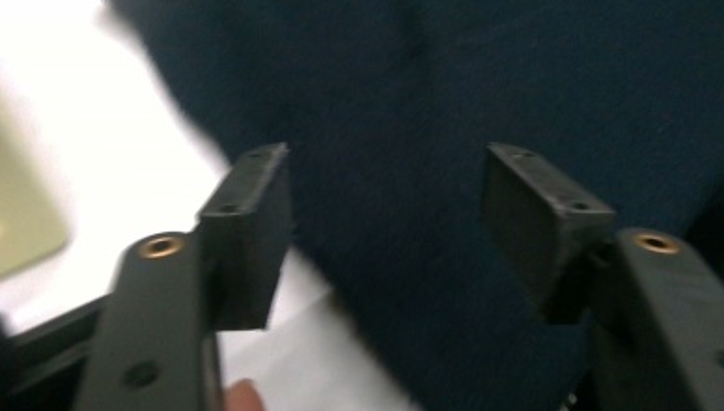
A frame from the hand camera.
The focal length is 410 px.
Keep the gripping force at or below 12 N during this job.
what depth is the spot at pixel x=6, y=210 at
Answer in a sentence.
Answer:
The spot at pixel x=6, y=210 sits about 9.8 cm away.
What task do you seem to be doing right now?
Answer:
I seem to be handling a piece of dark fabric, perhaps to pick it up or fold it.
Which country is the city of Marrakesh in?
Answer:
Marrakesh is in Morocco.
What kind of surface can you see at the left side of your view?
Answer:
A plain white surface
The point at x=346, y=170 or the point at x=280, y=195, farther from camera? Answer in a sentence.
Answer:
I'd go with the point at x=346, y=170.
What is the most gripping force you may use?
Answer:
12 N
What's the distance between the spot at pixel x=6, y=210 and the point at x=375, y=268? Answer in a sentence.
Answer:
They're about 9.8 cm apart.
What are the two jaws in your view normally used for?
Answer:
They are normally used for gripping and holding objects.
